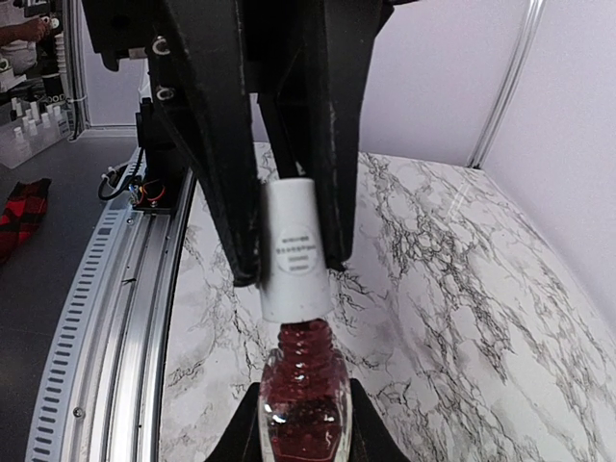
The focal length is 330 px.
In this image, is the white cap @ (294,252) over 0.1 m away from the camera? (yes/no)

no

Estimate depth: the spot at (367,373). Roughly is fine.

0.32 m

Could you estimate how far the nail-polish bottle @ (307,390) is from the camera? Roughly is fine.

0.07 m

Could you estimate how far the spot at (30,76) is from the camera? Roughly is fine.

0.88 m

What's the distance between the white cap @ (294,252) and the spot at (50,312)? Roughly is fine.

0.38 m

